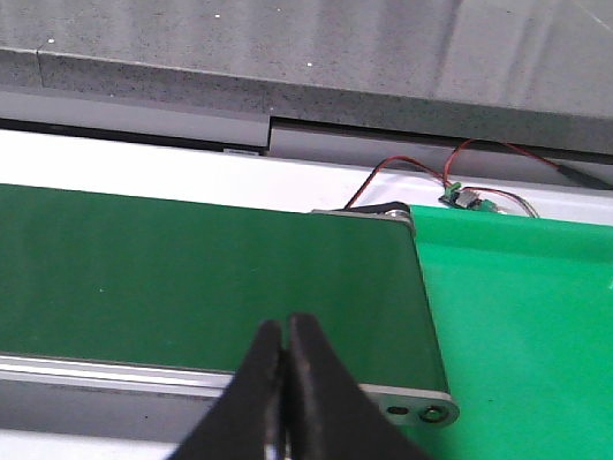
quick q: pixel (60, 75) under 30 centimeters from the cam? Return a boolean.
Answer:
False
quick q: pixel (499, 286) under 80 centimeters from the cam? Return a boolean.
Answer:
True
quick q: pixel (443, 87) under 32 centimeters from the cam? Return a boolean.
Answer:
False
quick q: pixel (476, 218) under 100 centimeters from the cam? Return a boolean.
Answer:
True
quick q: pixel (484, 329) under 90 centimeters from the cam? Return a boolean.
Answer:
True
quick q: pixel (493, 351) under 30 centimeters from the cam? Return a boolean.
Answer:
False
